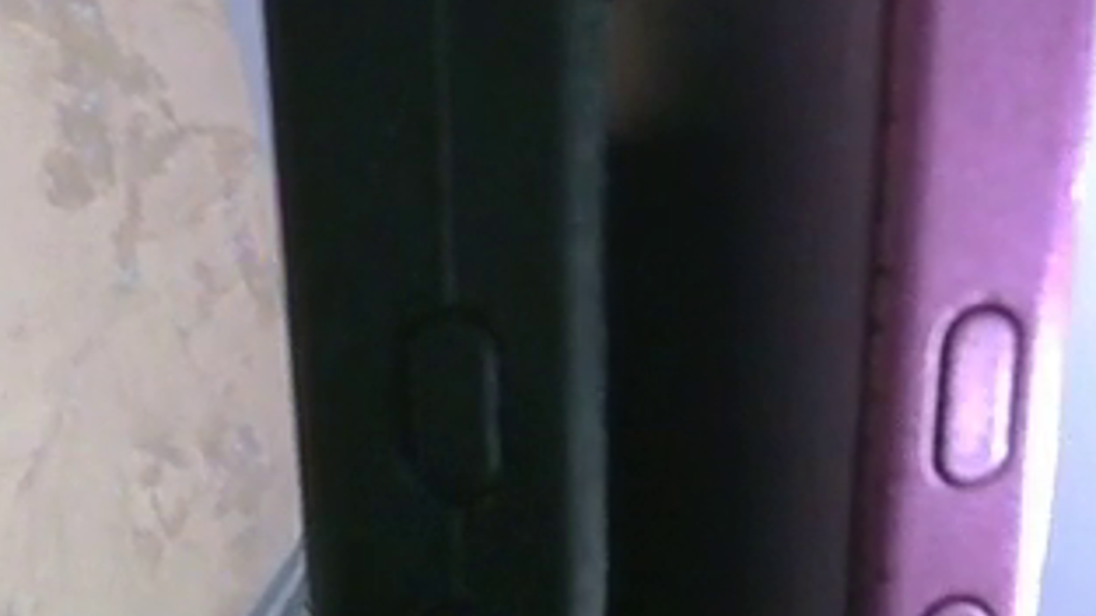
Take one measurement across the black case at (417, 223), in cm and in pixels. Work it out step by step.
Physical size ≈ 1.2 cm
Edge pixels: (284, 224), (599, 223)
Size in the image = sqrt((599 - 284)^2 + (224 - 223)^2) = 315 px
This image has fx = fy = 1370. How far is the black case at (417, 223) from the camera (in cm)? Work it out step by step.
Depth = focal length * physical size / size in the image = 1370 * 1.2 / 315 = 5.2 cm
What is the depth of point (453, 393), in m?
0.051
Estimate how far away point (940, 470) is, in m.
0.054
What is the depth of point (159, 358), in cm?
54.5
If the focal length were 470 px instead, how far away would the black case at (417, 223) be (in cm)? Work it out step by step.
Depth = focal length * physical size / size in the image = 470 * 1.2 / 315 = 1.8 cm
